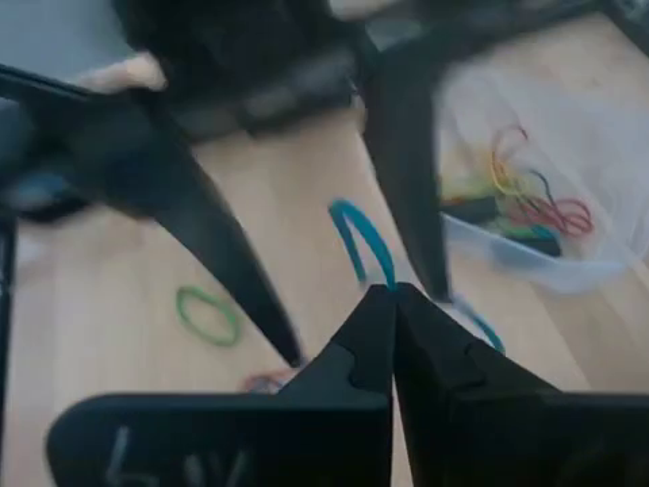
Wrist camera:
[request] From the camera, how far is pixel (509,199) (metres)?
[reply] 0.403
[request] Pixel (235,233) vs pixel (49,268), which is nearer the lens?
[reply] pixel (235,233)
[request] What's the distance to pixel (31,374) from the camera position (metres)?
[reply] 0.403
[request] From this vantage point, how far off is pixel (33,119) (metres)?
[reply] 0.112
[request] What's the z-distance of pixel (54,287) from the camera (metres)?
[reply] 0.442
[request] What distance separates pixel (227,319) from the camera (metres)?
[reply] 0.395
